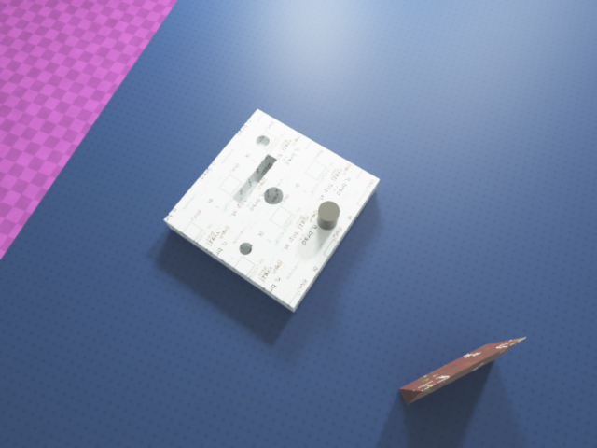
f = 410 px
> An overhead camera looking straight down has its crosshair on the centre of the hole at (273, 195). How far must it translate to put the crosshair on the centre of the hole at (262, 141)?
6.8 centimetres
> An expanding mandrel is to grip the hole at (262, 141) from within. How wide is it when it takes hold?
1.6 centimetres
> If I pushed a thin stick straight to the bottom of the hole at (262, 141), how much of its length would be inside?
0.6 centimetres
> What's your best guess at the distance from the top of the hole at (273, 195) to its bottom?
2.1 centimetres
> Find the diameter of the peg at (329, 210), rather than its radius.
2.2 centimetres
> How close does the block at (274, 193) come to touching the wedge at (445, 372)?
12.3 centimetres
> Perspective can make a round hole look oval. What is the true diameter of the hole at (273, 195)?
2.1 centimetres
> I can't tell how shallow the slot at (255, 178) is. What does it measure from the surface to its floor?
2.0 centimetres
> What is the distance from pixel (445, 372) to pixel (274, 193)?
24.2 centimetres
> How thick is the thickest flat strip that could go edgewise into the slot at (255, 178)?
1.3 centimetres
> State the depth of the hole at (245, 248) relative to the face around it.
1.5 centimetres
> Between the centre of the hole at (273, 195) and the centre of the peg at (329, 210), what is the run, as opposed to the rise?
6.2 centimetres
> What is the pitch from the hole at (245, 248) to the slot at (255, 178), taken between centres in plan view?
7.8 centimetres
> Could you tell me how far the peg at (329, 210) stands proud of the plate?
2.5 centimetres
